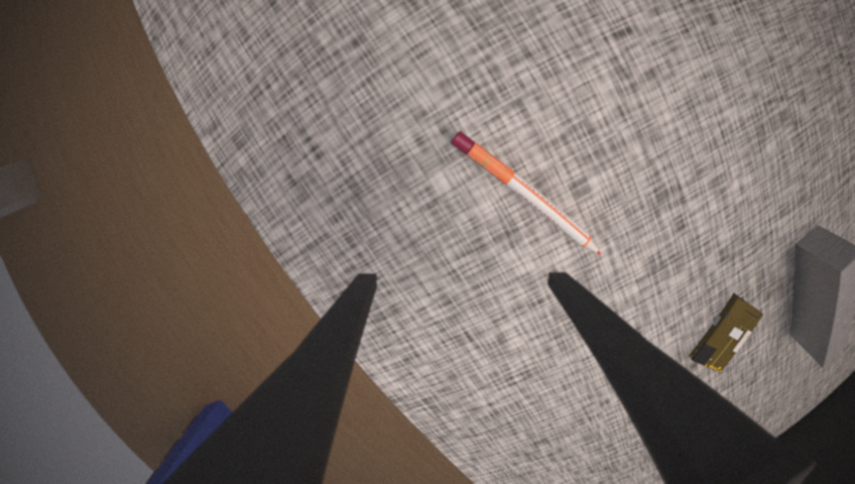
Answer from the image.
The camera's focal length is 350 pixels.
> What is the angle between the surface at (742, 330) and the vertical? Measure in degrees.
about 90°
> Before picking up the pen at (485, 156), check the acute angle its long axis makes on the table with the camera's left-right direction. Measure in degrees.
about 35°
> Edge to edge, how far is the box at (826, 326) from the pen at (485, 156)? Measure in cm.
about 20.1 cm
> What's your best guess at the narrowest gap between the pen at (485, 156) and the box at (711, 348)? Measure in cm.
about 13.6 cm
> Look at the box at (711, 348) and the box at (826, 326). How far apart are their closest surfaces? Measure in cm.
about 4.9 cm
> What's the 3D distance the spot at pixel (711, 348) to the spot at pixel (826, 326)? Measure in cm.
about 12.0 cm
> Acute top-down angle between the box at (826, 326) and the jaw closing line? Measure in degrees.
about 61°
